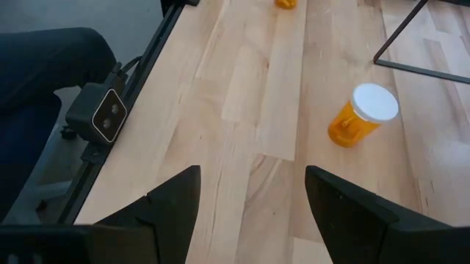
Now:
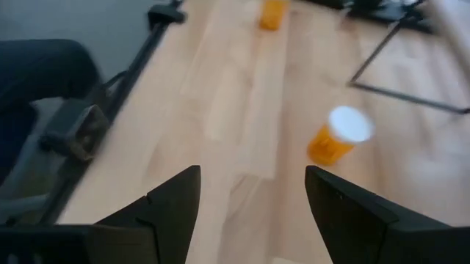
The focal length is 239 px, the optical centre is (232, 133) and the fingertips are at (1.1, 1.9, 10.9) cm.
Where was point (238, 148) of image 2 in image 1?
[256, 130]
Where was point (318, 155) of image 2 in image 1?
[339, 136]
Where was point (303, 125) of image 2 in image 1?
[323, 104]
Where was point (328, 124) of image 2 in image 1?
[350, 103]
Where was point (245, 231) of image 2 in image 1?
[266, 211]
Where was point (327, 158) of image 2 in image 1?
[349, 139]
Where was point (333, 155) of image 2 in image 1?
[355, 136]
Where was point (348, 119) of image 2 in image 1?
[372, 97]
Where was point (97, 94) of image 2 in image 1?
[114, 79]
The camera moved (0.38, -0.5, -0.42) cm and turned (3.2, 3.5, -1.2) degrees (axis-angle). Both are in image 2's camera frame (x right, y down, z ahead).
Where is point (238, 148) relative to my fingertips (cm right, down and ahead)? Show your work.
Match in image 1: (256, 130)
Lens distortion: small
Without the rotation = (256, 130) rotated by (-3.2, -3.5, 1.2) degrees = (241, 144)
Disparity in y = 144 - 148 = -4 px, too small to triangulate
Depth ≈ 28.2 cm
Right of the camera = (x - centre x) * depth / focal length = (238 - 232) * 28.2 / 239 = 0.7 cm
Down from the camera = (y - centre y) * depth / focal length = (148 - 133) * 28.2 / 239 = 1.8 cm
From the fingertips = (right, down, depth) - fingertips = (0.7, 1.8, 28.2) - (1.1, 1.9, 10.9) = (-0.4, -0.1, 17.3) cm
Between the fingers? no
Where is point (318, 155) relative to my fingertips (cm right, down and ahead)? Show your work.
Match in image 1: (339, 136)
Lens distortion: small
Without the rotation = (339, 136) rotated by (-3.2, -3.5, 1.2) degrees = (322, 151)
Disparity in x = 322 - 318 = 4 px, too small to triangulate
Depth ≈ 28.2 cm
Right of the camera = (x - centre x) * depth / focal length = (318 - 232) * 28.2 / 239 = 10.1 cm
Down from the camera = (y - centre y) * depth / focal length = (155 - 133) * 28.2 / 239 = 2.6 cm
From the fingertips = (right, down, depth) - fingertips = (10.1, 2.6, 28.2) - (1.1, 1.9, 10.9) = (9.0, 0.7, 17.3) cm
Between the fingers? no
